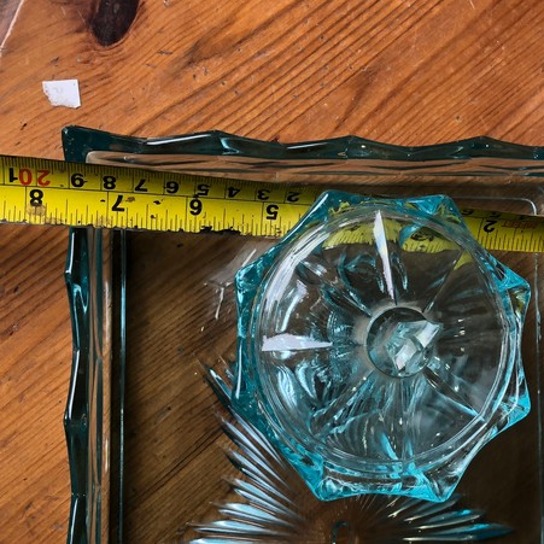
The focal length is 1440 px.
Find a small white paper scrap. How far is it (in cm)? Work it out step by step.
Pixel: (63, 93)
Endpoints: (42, 85), (81, 103)
Size in the image = √((81 − 42)² + (103 − 85)²) = 43 px
Actual size ≈ 1.5 cm
Distance from the camera = focal length × actual size ÷ size in the image = 1440 × 1.5 ÷ 43 = 50.2 cm
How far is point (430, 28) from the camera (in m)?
0.496
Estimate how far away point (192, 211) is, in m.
0.457
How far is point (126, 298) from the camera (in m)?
0.471
